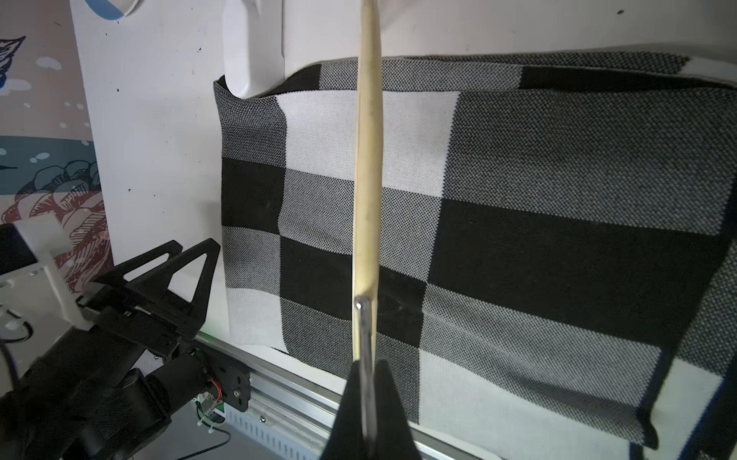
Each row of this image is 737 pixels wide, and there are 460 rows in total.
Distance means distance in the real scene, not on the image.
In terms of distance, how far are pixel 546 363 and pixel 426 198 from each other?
0.505 feet

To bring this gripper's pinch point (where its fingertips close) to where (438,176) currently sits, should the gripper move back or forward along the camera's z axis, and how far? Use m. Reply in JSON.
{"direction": "forward", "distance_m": 0.117}

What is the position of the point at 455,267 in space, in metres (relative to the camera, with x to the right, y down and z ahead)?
(0.073, 0.032, 0.219)

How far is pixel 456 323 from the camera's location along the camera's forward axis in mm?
226

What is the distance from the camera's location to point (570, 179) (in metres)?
0.176

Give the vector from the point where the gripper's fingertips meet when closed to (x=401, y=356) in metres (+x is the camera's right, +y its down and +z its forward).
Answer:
(0.031, 0.069, 0.163)

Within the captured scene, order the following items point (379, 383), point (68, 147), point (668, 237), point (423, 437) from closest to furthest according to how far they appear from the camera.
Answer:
point (379, 383) → point (668, 237) → point (423, 437) → point (68, 147)

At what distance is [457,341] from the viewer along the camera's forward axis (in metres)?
0.228

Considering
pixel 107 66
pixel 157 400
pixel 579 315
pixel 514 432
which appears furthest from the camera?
pixel 107 66

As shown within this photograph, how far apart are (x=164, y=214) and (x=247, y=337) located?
0.217m

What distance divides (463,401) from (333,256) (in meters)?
0.176

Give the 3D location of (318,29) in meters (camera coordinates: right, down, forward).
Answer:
(-0.048, -0.172, 0.240)

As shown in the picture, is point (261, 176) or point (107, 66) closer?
point (261, 176)

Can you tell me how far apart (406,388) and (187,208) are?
361 millimetres

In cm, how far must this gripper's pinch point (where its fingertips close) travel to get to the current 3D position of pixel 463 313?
15.1

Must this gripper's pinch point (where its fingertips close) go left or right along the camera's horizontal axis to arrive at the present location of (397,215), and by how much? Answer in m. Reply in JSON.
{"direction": "right", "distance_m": 0.024}

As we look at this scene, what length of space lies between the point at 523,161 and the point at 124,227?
59.7 centimetres

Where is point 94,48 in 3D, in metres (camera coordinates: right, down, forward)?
(-0.417, -0.253, 0.390)

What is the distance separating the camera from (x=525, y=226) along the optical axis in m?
0.193

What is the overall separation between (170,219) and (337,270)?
29.5 cm

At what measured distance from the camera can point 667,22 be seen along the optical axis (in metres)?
0.152

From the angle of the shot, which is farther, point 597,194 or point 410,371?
point 410,371

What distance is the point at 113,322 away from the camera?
20.5cm

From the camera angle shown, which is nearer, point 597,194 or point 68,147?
point 597,194

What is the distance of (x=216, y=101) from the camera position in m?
0.295

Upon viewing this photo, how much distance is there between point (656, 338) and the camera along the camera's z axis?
17.4 cm

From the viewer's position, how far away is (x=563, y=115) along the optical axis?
0.564 ft
